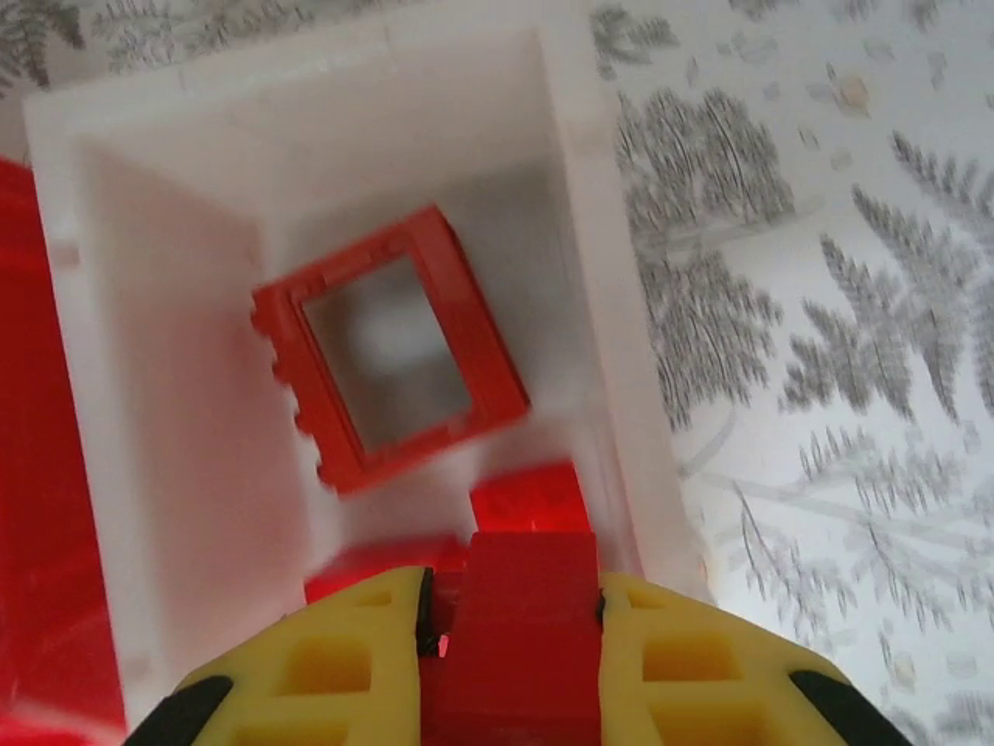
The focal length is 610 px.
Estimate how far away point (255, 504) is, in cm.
16.9
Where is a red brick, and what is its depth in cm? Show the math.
Pixel: (510, 639)
Endpoints: (449, 637), (600, 637)
Span in pixels = 600 - 449 = 151 px
True span ≈ 1.7 cm
Distance from the camera = focal length * true span / span in pixels = 610 * 1.7 / 151 = 6.9 cm
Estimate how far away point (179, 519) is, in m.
0.137
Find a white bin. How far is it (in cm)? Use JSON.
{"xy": [603, 296], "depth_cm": 11.7}
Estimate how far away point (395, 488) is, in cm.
19.8
